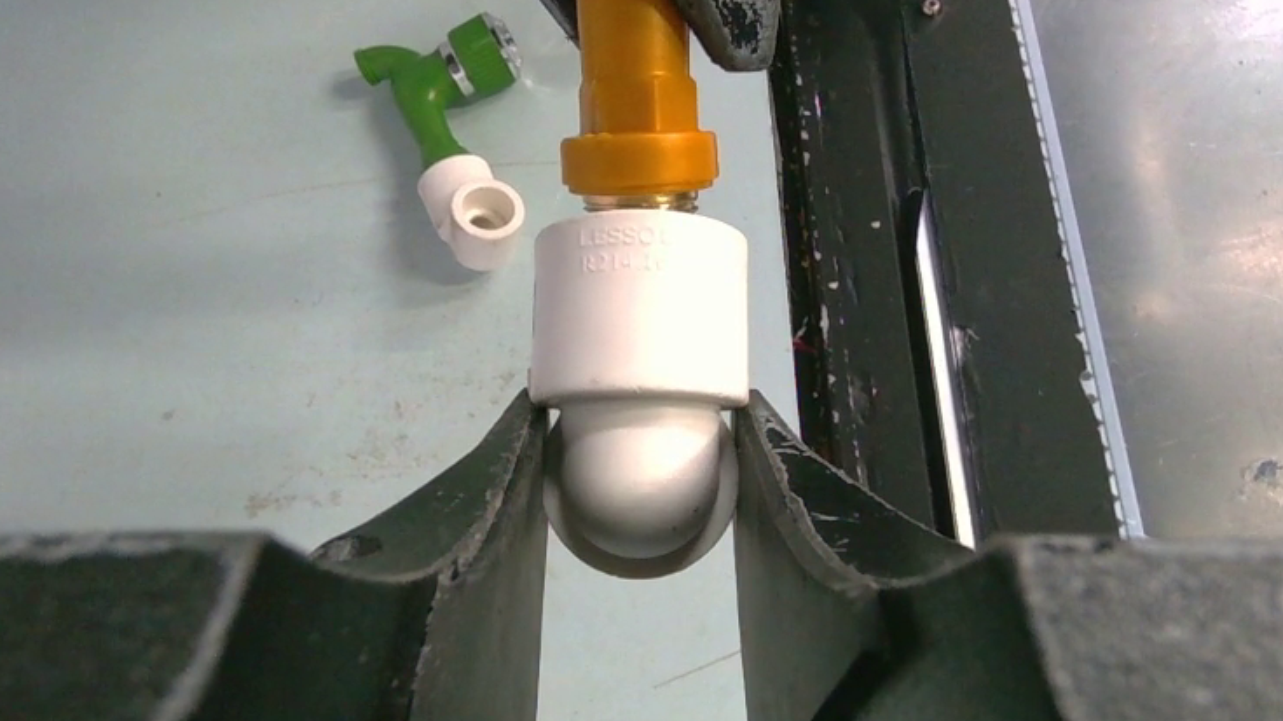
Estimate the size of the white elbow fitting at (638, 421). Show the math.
Actual size ≈ 5.8 cm
Edges: (638, 210), (638, 576)
Apparent size = 576 - 210 = 366 px
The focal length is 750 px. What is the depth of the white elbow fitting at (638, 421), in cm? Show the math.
Depth = focal length × actual size / apparent size = 750 × 5.8 / 366 = 11.9 cm
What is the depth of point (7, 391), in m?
0.40
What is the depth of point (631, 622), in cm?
33.6
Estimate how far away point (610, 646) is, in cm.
33.3
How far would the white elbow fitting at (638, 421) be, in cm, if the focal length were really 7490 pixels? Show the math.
Depth = focal length × actual size / apparent size = 7490 × 5.8 / 366 = 118.7 cm
